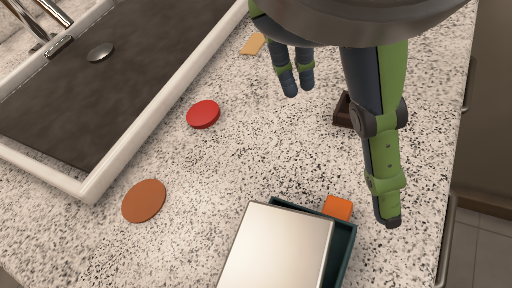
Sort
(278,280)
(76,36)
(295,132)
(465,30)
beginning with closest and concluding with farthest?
(278,280), (295,132), (465,30), (76,36)

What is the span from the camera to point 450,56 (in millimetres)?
441

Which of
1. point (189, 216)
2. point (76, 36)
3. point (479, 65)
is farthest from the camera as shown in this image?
point (76, 36)

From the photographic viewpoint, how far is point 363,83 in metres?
0.128

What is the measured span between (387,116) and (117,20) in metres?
0.873

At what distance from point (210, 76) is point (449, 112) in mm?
402

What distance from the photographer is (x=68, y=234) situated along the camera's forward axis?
421 millimetres

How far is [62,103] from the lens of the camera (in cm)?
61.6

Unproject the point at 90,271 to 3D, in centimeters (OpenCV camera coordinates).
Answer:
(-21.7, 16.7, 37.6)

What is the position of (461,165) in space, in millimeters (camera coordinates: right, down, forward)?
(713, 75, 996)

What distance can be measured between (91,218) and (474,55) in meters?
0.873

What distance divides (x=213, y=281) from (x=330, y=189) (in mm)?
177

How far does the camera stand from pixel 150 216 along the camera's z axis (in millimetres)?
399

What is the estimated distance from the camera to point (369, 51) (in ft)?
0.392

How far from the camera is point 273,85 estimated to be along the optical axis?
1.649ft

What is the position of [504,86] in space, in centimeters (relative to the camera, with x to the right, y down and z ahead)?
(61.8, -14.3, 71.4)

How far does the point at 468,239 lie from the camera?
105.7 cm

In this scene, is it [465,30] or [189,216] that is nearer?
[189,216]

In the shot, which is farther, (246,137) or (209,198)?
(246,137)

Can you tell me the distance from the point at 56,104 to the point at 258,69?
446 millimetres

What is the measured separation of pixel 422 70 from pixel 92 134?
22.37 inches

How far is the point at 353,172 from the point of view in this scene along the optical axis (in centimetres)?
36.7

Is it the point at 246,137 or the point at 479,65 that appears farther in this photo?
the point at 479,65
